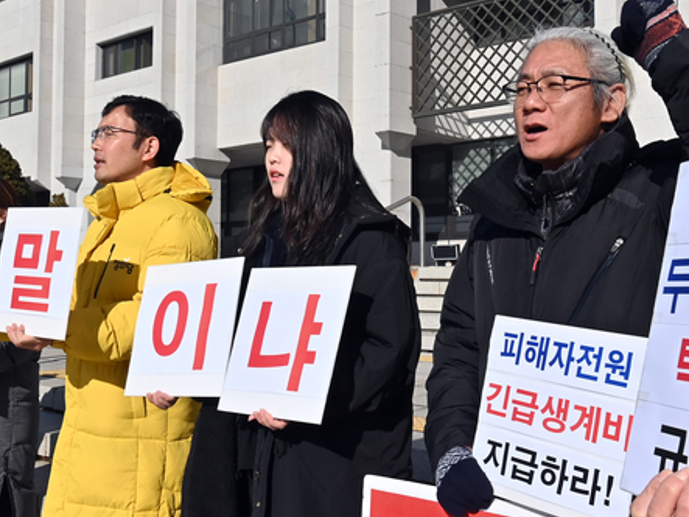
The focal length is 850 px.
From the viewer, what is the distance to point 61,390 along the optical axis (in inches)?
273

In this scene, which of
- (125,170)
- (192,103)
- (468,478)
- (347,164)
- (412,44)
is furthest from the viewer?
(192,103)

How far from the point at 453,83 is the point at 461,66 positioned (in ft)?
3.47

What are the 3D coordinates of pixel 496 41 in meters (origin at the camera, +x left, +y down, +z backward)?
(-2.66, -3.81, -15.20)

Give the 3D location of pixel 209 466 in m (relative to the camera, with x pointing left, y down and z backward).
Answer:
(0.40, 0.62, -2.50)

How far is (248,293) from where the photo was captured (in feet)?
7.73

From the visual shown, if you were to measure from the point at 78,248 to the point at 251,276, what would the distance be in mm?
716

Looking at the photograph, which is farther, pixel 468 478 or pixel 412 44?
pixel 412 44

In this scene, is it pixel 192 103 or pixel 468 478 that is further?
pixel 192 103

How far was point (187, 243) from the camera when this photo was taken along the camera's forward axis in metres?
2.84

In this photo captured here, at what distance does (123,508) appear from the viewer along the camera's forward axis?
108 inches

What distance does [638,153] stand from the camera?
2016mm

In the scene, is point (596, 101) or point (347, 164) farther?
point (347, 164)

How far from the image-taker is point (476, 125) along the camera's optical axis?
15243mm

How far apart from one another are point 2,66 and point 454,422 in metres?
24.5

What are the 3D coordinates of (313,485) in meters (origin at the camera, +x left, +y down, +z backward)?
(0.08, 0.61, -2.28)

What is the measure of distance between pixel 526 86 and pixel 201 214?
138 cm

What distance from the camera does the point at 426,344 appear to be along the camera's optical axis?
370 inches

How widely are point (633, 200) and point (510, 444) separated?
1.97 ft

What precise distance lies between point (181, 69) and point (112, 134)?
15383 mm

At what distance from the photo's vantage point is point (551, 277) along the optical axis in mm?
1958

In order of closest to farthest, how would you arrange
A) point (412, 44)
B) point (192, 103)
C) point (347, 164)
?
1. point (347, 164)
2. point (412, 44)
3. point (192, 103)

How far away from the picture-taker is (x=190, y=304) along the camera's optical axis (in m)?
2.50
